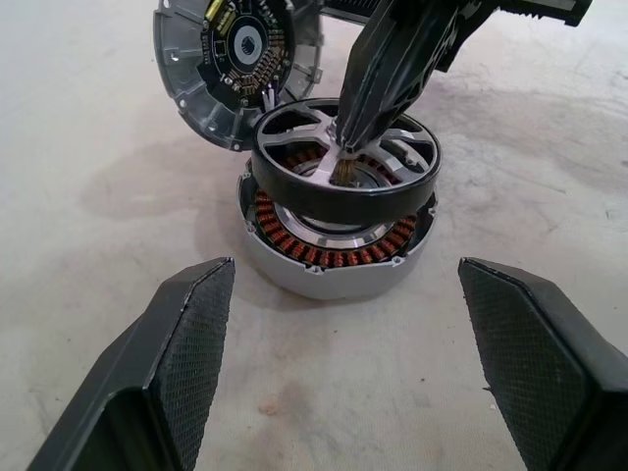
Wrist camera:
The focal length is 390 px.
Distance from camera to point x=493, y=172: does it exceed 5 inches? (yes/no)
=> yes
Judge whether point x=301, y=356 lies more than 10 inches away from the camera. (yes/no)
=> no
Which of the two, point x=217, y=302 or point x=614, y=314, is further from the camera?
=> point x=614, y=314
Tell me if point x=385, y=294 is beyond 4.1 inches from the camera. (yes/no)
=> yes
